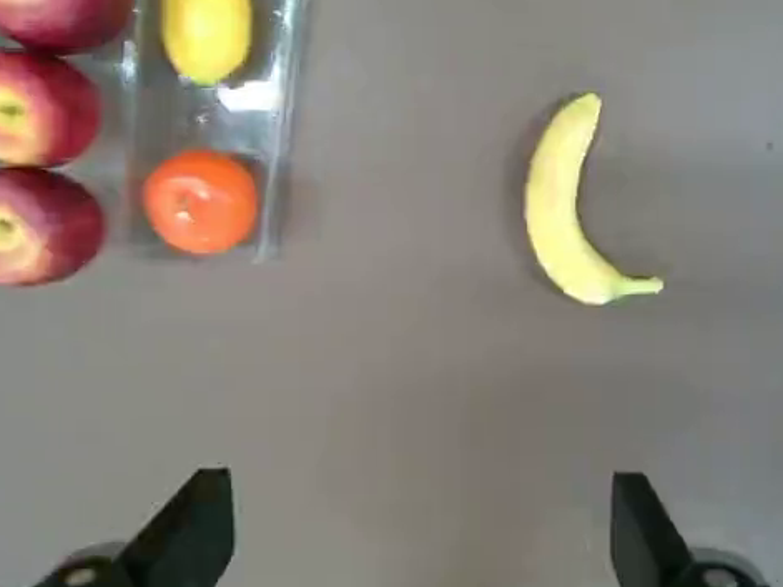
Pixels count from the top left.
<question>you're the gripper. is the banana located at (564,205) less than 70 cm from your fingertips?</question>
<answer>Yes.</answer>
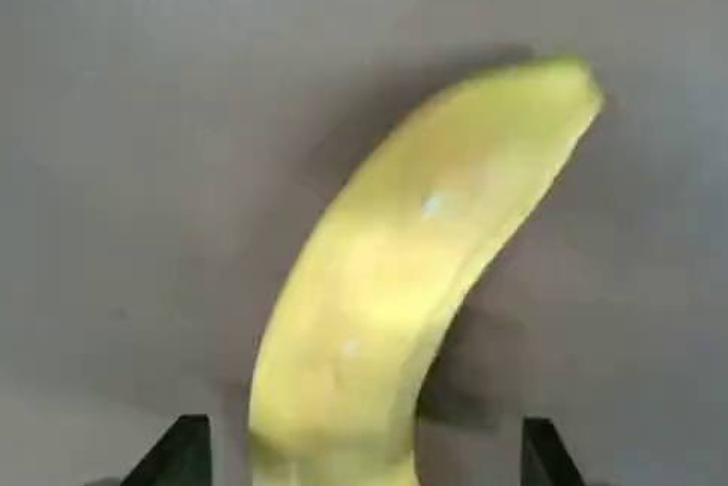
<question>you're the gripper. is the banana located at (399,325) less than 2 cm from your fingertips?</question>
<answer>No.</answer>
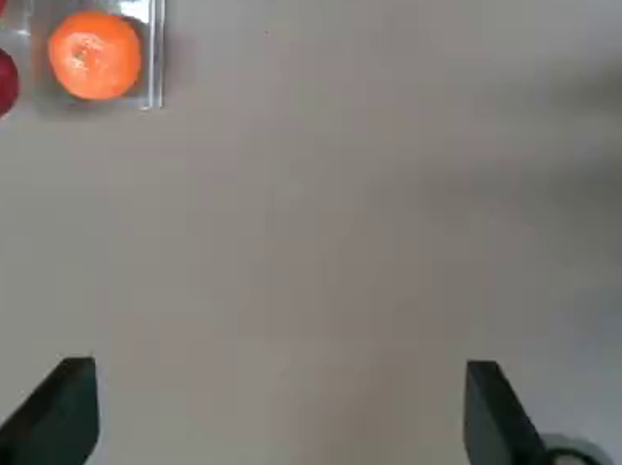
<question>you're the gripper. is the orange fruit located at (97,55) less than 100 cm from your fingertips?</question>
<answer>Yes.</answer>
